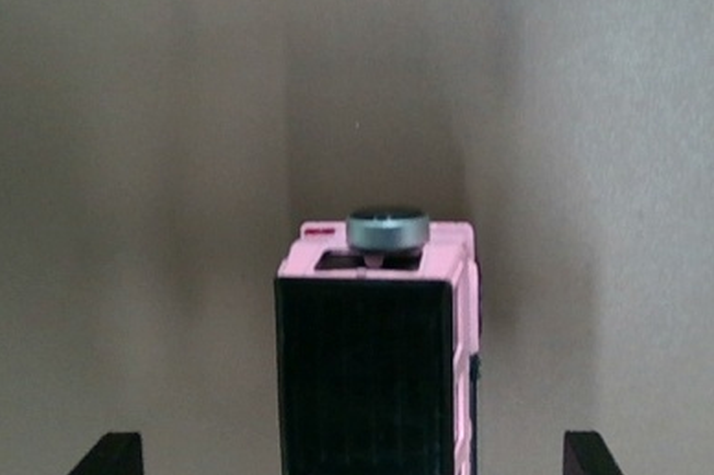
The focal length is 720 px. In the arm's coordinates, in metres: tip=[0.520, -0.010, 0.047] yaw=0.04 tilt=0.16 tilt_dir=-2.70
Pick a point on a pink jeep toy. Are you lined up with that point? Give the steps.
Pink jeep toy: at (380, 417)
Going straight down, the gripper lands at: (357, 437)
Error right in the picture: about 0.005 m
Error up in the picture: about 0.006 m
Picture right, in the arm's axes = (cos(yaw), sin(yaw)) = (cos(0.04), sin(0.04)) = (0.999, 0.040)
Picture up, in the arm's axes = (-sin(yaw), cos(yaw)) = (-0.040, 0.999)
Move = error right * picture right + error up * picture up = 0.005 * (0.999, 0.040) + 0.006 * (-0.040, 0.999) = (0.005, 0.006) m
Target = tip + move = (0.520, -0.010) + (0.005, 0.006) = (0.525, -0.004) m
Distance to move = sqrt(0.005^2 + 0.006^2) = 0.008 m
Lined up (within 0.02 m)? 0.008 < 0.02, so yes
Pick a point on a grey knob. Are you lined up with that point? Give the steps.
Grey knob: at (391, 229)
Going straight down, the gripper lands at: (357, 437)
Error right in the picture: about 0.006 m
Error up in the picture: about 0.047 m
Picture right, in the arm's axes = (cos(yaw), sin(yaw)) = (cos(0.04), sin(0.04)) = (0.999, 0.040)
Picture up, in the arm's axes = (-sin(yaw), cos(yaw)) = (-0.040, 0.999)
Move = error right * picture right + error up * picture up = 0.006 * (0.999, 0.040) + 0.047 * (-0.040, 0.999) = (0.004, 0.047) m
Target = tip + move = (0.520, -0.010) + (0.004, 0.047) = (0.524, 0.037) m
Distance to move = sqrt(0.004^2 + 0.047^2) = 0.047 m
Lined up (within 0.02 m)? 0.047 >= 0.02, so no
